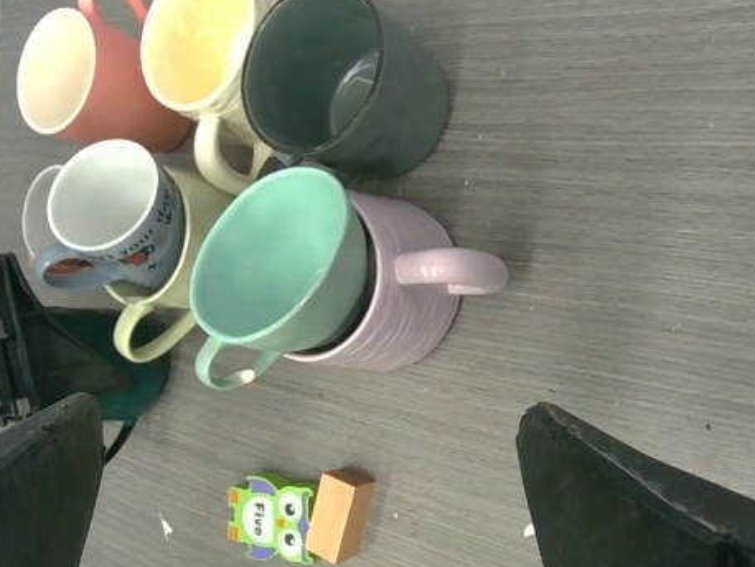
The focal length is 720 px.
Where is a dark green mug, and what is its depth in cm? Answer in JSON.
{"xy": [343, 74], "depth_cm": 43.9}
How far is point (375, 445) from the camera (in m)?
0.44
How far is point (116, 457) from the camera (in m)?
0.57
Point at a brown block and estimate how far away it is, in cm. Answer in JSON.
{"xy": [348, 487], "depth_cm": 42.1}
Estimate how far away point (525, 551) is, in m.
0.39
